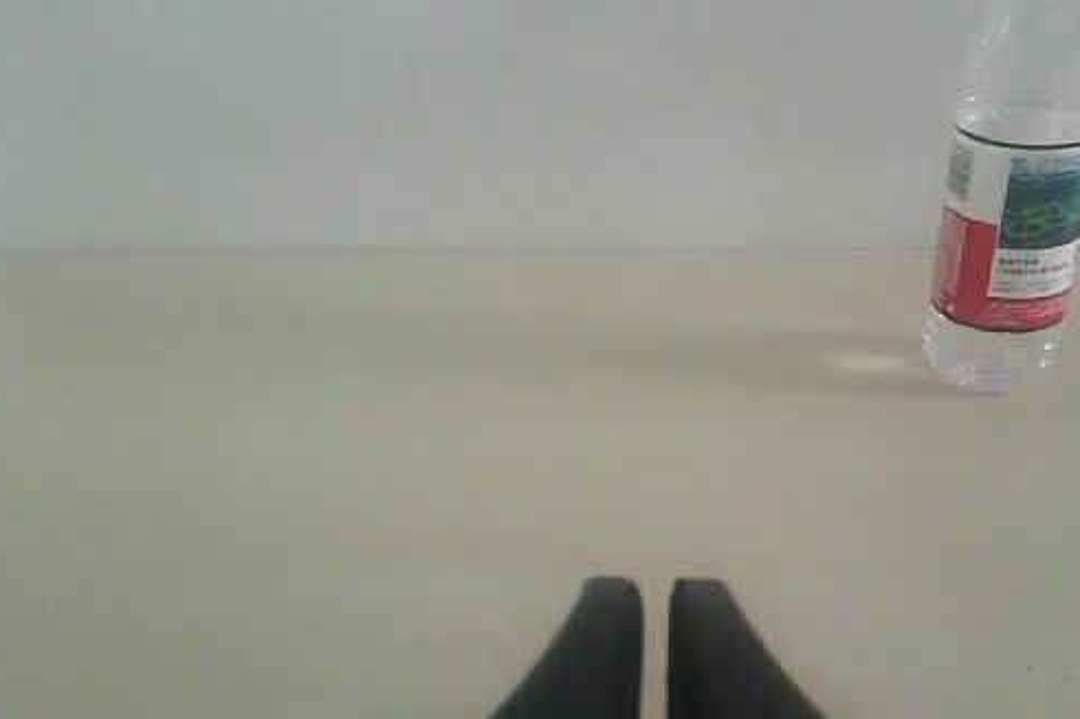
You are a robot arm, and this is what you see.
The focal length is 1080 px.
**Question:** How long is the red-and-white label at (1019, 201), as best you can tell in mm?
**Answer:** Roughly 85 mm.

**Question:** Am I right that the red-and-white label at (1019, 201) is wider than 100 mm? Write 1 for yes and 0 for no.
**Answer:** 0

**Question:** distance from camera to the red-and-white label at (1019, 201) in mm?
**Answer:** Roughly 476 mm.

